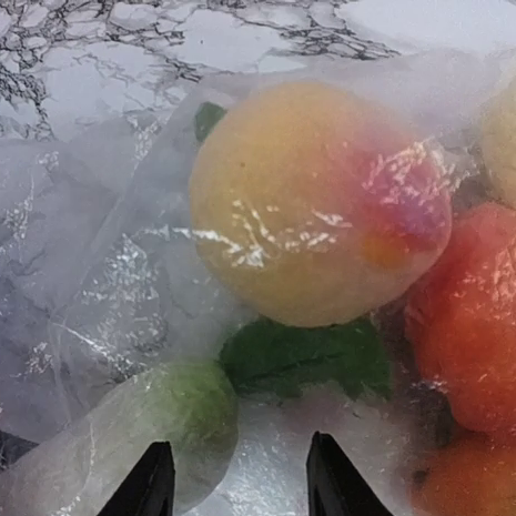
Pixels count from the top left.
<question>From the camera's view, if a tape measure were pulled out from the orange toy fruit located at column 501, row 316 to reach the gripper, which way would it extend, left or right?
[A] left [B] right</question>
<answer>[A]</answer>
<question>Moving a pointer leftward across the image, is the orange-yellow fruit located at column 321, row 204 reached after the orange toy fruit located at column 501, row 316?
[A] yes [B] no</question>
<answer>[A]</answer>
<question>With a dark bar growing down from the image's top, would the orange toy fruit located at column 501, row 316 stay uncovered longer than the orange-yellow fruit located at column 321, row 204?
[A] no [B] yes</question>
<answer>[B]</answer>
